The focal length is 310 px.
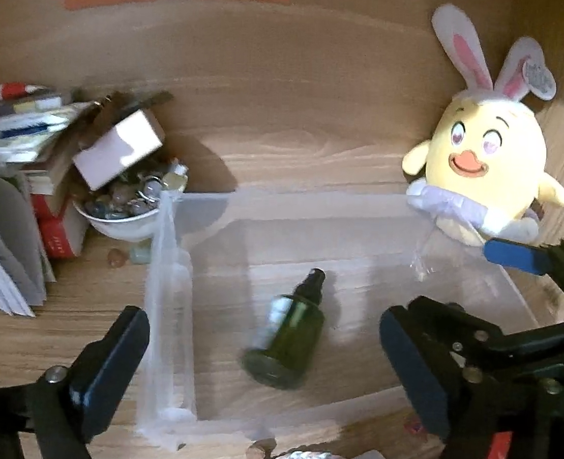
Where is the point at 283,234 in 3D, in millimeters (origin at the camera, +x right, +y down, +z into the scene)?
(1, 4, 259)

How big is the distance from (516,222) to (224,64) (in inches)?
12.91

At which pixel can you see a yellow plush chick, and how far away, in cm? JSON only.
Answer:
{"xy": [483, 170], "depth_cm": 26.9}

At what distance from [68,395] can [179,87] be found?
0.907 feet

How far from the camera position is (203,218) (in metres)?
0.230

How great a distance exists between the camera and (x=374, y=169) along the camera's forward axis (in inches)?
15.52

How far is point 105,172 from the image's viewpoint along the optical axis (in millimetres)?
220

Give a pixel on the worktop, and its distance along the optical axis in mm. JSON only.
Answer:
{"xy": [316, 149], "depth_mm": 354}

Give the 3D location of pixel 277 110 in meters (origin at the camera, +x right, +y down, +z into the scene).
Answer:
(-0.003, -0.124, 0.310)

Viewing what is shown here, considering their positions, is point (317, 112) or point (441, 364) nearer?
point (441, 364)

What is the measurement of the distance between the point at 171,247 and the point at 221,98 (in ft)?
0.531

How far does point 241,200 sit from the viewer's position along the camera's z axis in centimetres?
22.6

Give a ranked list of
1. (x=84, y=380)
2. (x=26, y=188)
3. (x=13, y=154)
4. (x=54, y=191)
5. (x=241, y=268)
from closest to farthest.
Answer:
1. (x=84, y=380)
2. (x=13, y=154)
3. (x=26, y=188)
4. (x=54, y=191)
5. (x=241, y=268)

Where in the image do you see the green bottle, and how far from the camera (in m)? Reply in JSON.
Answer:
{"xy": [285, 338], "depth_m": 0.182}

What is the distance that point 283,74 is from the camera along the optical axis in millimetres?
285

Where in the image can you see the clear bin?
(168, 302)

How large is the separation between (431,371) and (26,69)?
364 mm

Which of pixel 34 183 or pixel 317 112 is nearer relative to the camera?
pixel 34 183

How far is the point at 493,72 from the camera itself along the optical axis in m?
0.287

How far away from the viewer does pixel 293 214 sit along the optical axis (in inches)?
9.65

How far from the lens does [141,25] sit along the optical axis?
215mm
